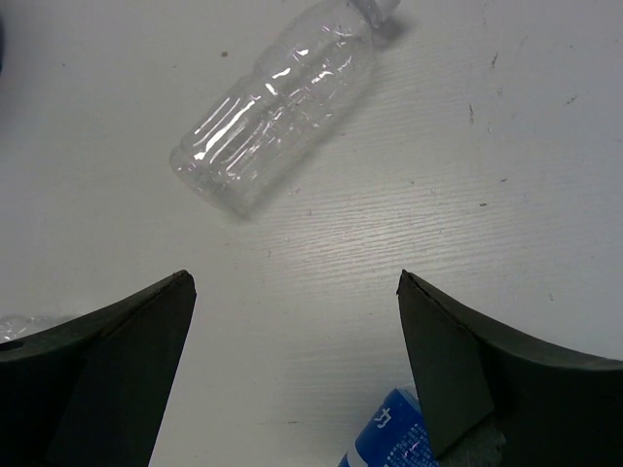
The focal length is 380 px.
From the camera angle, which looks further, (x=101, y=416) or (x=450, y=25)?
(x=450, y=25)

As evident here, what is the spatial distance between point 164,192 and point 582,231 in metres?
0.33

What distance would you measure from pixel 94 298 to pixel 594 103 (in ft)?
1.42

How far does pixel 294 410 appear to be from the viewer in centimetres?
28.3

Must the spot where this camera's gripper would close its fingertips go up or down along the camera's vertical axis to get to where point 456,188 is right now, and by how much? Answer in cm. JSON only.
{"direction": "up", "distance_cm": 5.3}

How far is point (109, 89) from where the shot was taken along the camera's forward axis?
0.39 meters

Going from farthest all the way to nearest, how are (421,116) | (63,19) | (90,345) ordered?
(63,19) → (421,116) → (90,345)

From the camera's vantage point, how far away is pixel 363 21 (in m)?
0.31

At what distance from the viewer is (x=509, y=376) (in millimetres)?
67

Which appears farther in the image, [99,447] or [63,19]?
[63,19]

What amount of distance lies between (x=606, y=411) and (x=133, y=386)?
0.10m

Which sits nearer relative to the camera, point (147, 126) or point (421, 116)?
point (421, 116)

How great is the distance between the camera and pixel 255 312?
30.5cm

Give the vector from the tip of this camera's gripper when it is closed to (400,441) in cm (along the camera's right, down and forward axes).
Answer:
(5.4, 9.3, 5.5)

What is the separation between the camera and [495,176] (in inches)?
10.45

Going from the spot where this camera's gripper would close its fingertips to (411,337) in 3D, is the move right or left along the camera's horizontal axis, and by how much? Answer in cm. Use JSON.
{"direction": "right", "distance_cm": 4.1}

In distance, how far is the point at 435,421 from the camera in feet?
0.35

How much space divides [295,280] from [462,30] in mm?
232

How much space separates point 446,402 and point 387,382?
0.18m

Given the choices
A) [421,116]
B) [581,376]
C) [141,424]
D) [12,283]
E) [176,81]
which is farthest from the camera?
[12,283]

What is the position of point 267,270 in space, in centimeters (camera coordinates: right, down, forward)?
(-3.6, 2.5, 30.7)

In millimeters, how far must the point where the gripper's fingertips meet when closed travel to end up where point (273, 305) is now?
158

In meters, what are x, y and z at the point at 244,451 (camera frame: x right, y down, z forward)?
(-0.051, 0.163, 0.290)

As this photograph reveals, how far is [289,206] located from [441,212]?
0.385 feet

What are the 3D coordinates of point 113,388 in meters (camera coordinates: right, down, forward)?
(-0.047, 0.035, 0.089)

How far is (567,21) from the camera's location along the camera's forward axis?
0.878ft

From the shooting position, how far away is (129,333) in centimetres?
9.7
